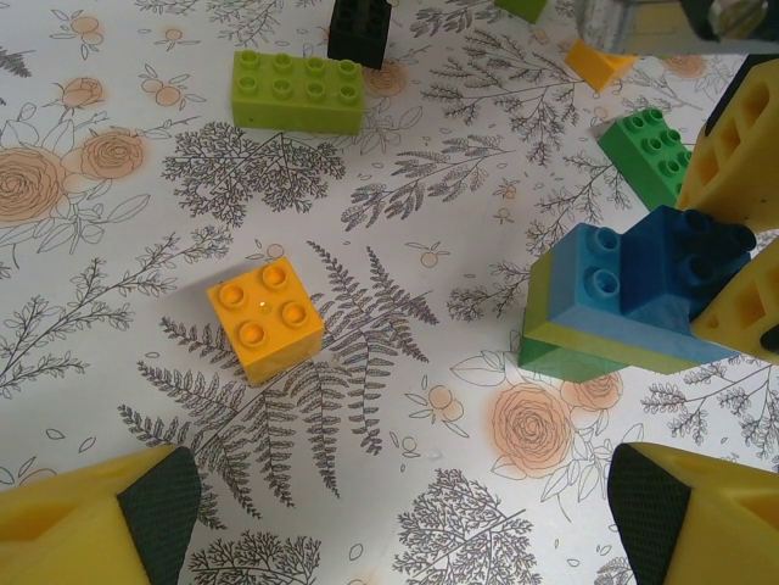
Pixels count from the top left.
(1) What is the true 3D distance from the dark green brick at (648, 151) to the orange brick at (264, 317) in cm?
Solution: 22.8
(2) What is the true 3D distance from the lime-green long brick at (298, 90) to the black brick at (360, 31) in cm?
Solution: 5.6
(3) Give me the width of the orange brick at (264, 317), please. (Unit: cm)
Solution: 3.1
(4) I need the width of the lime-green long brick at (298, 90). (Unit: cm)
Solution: 3.7
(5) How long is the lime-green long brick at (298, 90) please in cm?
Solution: 6.3
